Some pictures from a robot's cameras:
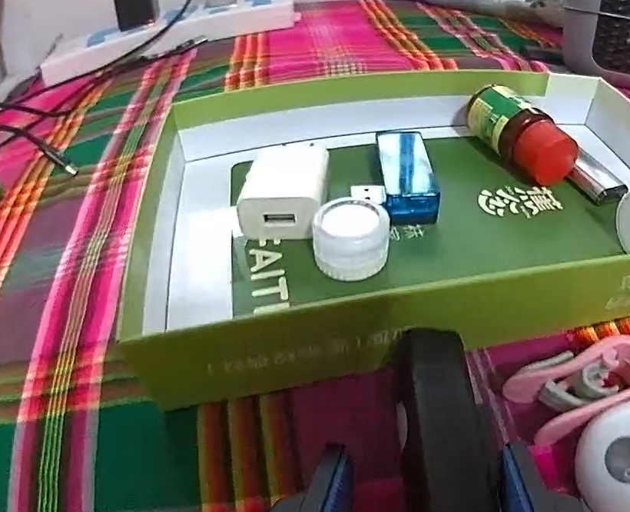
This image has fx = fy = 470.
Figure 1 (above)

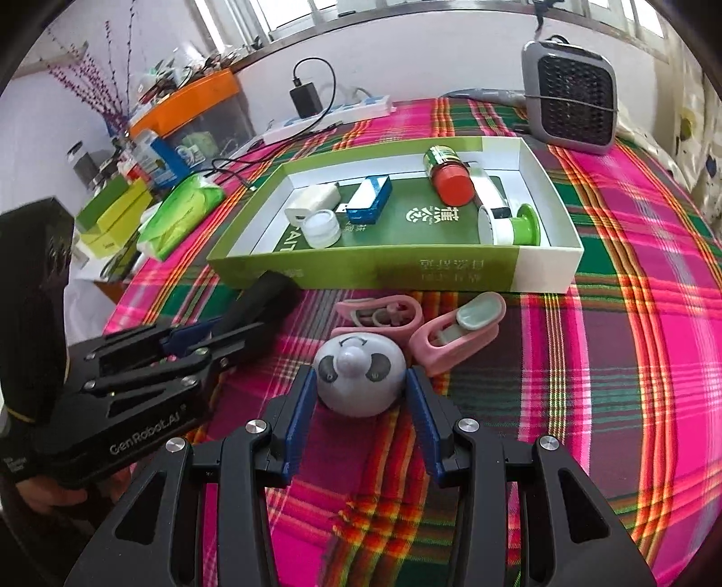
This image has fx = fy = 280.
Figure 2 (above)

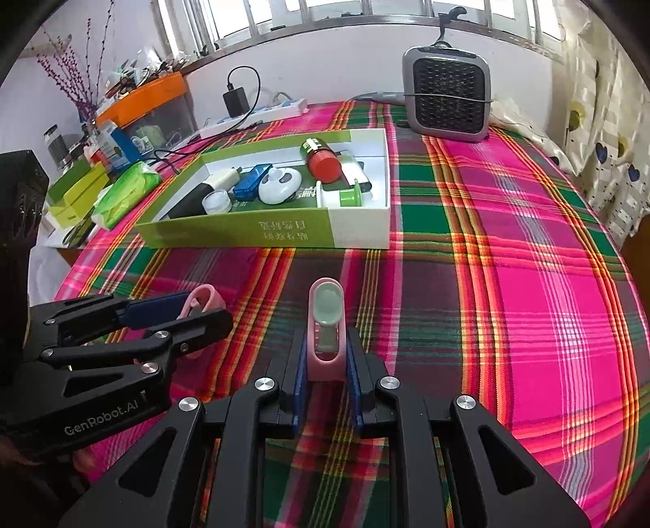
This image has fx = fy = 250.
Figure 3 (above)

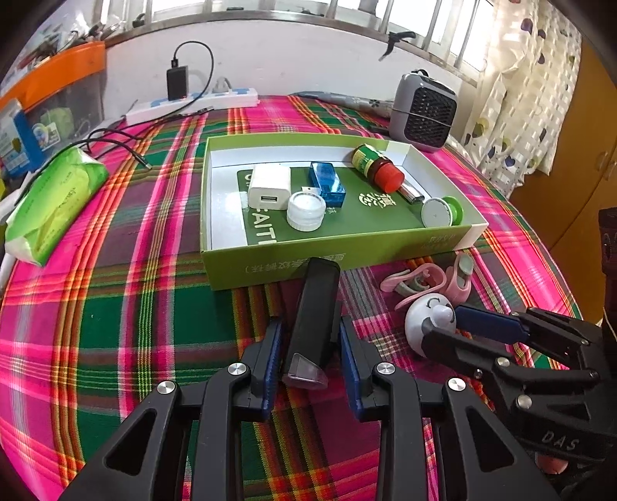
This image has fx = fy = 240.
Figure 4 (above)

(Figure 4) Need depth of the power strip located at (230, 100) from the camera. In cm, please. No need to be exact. About 34 cm
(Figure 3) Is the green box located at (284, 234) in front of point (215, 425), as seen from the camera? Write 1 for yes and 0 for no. 0
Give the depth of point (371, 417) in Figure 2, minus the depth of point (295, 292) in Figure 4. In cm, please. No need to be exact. -2 cm
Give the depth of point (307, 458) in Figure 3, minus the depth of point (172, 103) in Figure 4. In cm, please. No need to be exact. -21 cm
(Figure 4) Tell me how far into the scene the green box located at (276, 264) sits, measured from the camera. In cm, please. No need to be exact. About 13 cm
